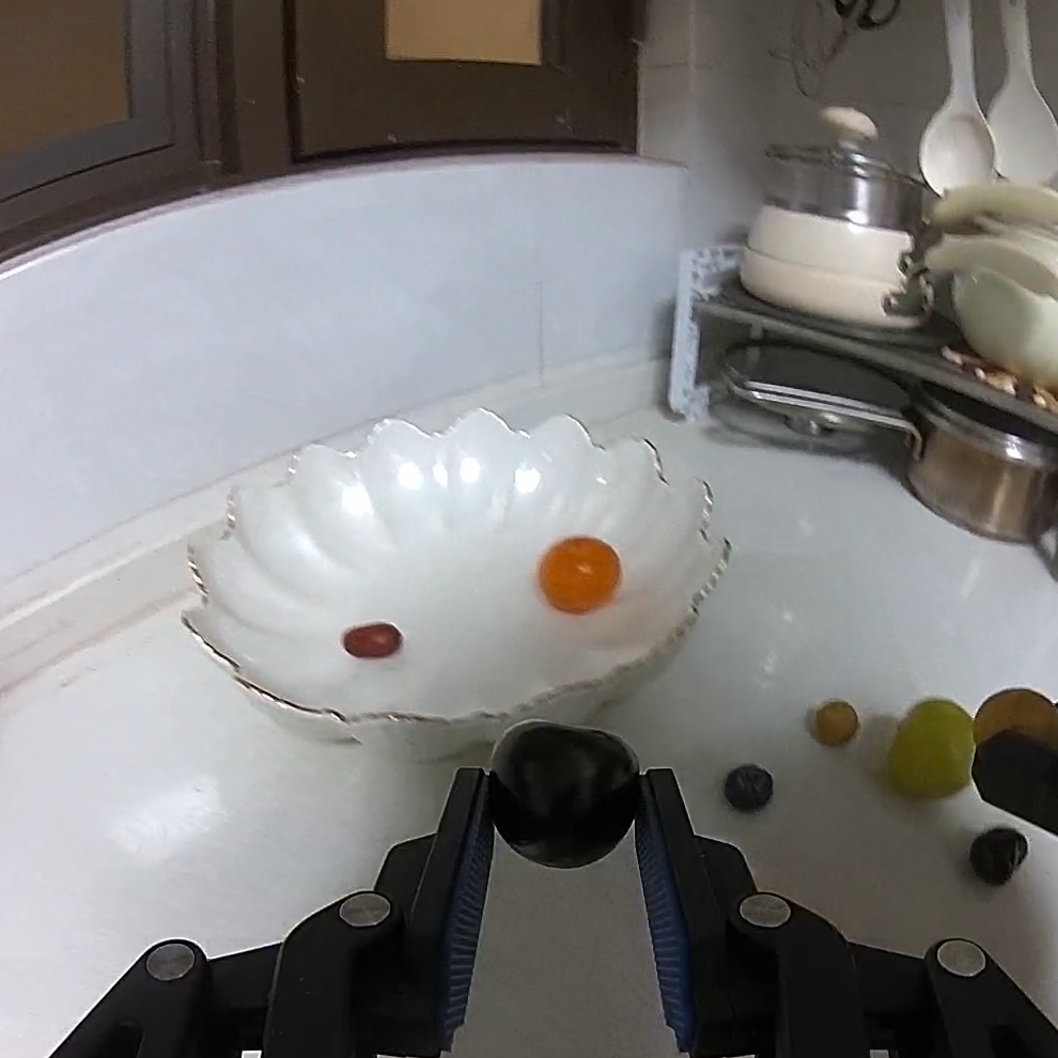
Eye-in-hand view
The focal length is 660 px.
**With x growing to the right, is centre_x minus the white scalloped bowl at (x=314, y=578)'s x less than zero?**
no

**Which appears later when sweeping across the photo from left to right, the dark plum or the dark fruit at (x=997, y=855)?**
the dark fruit

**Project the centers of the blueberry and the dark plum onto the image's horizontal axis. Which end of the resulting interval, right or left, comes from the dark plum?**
left

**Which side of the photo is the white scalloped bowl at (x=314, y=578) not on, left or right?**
right

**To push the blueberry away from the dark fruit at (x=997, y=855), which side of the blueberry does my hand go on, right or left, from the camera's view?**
right

